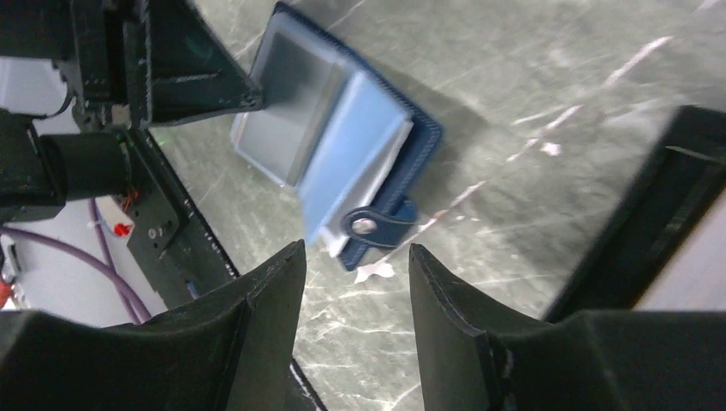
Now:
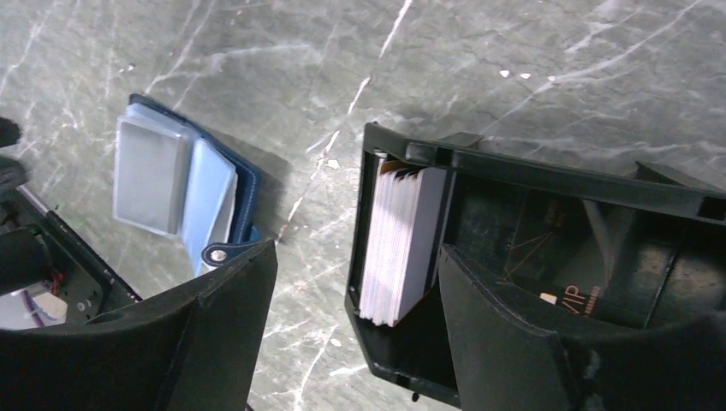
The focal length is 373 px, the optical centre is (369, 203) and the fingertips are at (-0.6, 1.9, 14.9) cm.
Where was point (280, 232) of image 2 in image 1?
[434, 217]
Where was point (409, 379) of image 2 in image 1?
out of view
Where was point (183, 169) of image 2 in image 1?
[328, 105]
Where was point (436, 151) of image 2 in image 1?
out of view
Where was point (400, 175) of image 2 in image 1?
out of view
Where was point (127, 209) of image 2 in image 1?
[251, 142]
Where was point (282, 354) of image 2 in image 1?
[382, 357]
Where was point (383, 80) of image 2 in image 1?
[694, 47]
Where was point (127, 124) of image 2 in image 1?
[279, 36]
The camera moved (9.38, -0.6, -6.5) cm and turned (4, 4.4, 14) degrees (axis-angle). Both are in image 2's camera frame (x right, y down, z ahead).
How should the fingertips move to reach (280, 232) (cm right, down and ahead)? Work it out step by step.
Match in image 1: (434, 217)
Lens distortion: small
With the camera's turn undone = (434, 217) rotated by (-4, -4.4, -14) degrees = (410, 230)
Disparity in x = 410 − 280 = 130 px
Pixels from centre = 410 − 369 = 41 px
Depth = (focal length × move right − pixels from centre × move ahead) / disparity = (373 × 9.38 − 41 × (-6.5)) / 130 = (3498.74 − (-266.5)) / 130 = 3765.24 / 130 = 29.0 cm
Right of the camera = (x − centre x) × depth / focal length = (280 − 369) × 29.0 / 373 = -6.9 cm
Down from the camera = (y − centre y) × depth / focal length = (232 − 203) × 29.0 / 373 = 2.3 cm
Offset = (right, down, depth) − fingertips = (-6.9, 2.3, 29.0) − (-0.6, 1.9, 14.9) = (-6.3, 0.4, 14.1) cm
Would the fingertips close on that exact spot? no
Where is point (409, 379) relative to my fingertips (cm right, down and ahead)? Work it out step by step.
Match in image 1: out of view, so can't triangulate
Depth ≈ 18.0 cm
Right of the camera = (x − centre x) × depth / focal length = (409 − 369) × 18.0 / 373 = 1.9 cm
Down from the camera = (y − centre y) × depth / focal length = (379 − 203) × 18.0 / 373 = 8.5 cm
Offset = (right, down, depth) − fingertips = (1.9, 8.5, 18.0) − (-0.6, 1.9, 14.9) = (2.5, 6.6, 3.1) cm
Would the fingertips close on that exact spot? no
